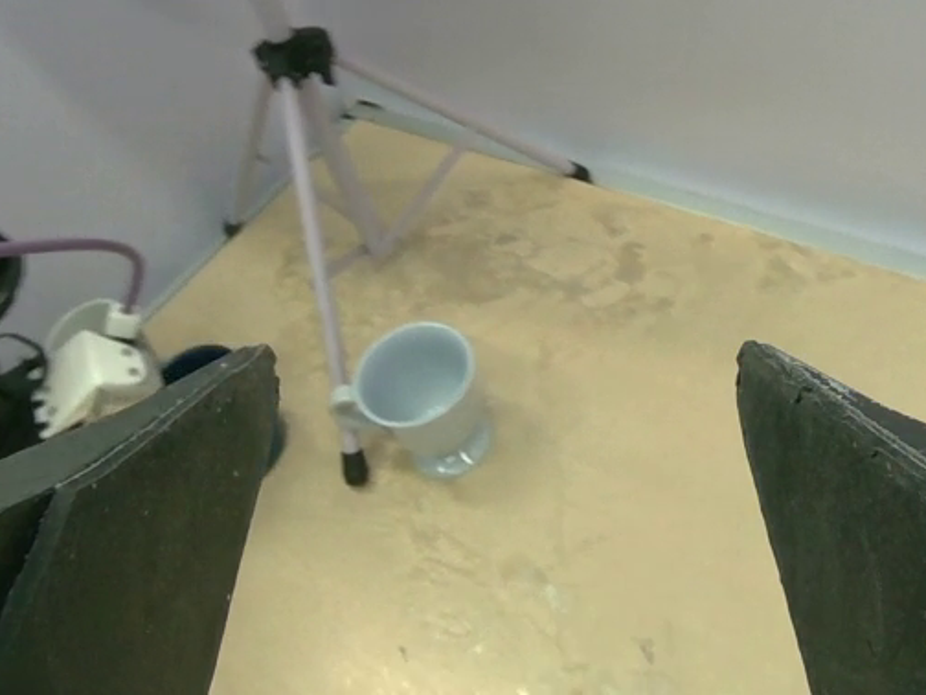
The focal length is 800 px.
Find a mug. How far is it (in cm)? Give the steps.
Pixel: (410, 396)
Edges: (399, 441), (464, 336)
Apparent size = sqrt((464 - 399)^2 + (441 - 336)^2) = 123 px
Physical size ≈ 8.5 cm
Distance = focal length * physical size / apparent size = 800 * 8.5 / 123 = 55.3 cm
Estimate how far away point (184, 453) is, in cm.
10.8
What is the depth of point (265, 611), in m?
0.559
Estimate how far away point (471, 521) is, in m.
0.573
